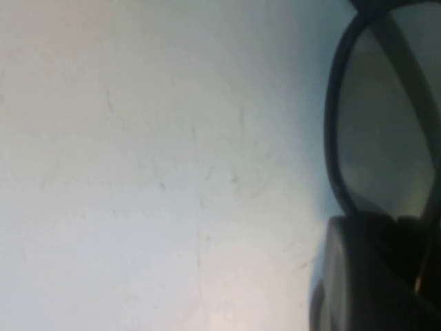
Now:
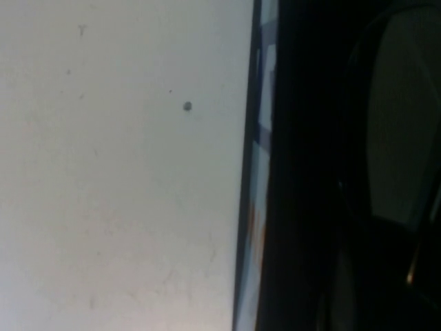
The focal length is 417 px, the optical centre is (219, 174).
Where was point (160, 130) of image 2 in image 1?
out of view
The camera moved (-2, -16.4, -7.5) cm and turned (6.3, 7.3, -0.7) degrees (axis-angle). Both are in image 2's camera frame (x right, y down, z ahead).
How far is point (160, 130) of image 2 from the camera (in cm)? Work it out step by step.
Same point in image 1: out of view, so can't triangulate
Depth by eye: about 16.1 cm
